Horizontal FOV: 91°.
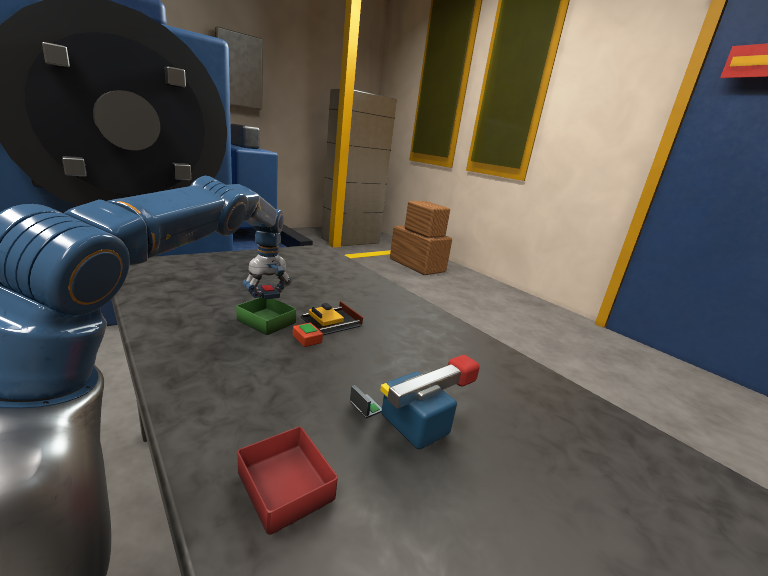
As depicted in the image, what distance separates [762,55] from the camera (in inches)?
101.62

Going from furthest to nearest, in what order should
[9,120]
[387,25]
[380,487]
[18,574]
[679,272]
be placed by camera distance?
[387,25] > [679,272] > [9,120] > [380,487] > [18,574]

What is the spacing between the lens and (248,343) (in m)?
1.054

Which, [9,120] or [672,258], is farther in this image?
[672,258]

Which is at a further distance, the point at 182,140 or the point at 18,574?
the point at 182,140

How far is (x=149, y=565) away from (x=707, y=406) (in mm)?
3314

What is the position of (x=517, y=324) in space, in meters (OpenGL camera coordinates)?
(1.238, -0.339, -3.516)

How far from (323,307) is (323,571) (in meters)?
0.751

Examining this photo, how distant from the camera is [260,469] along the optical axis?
67.1 centimetres

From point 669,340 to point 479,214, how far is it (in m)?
2.389

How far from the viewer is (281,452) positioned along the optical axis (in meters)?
0.708

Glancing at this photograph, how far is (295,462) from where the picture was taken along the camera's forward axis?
2.277 feet

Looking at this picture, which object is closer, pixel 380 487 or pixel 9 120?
pixel 380 487

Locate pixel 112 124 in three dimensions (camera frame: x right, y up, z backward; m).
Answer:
(-1.551, 0.934, -2.166)

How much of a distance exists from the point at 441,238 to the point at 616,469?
379.6 cm

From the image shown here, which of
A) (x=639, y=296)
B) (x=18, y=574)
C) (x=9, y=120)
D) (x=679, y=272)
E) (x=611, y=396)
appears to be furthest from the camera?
(x=639, y=296)

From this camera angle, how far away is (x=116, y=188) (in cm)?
240.5

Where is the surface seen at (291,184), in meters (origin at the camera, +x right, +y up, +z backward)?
(-1.372, 1.535, -5.622)

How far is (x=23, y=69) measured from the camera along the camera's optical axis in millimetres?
2031

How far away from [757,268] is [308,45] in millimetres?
5383

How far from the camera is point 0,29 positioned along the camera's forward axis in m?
1.935

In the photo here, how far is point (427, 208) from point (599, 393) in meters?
2.539

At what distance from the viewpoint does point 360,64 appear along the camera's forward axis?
5.607m
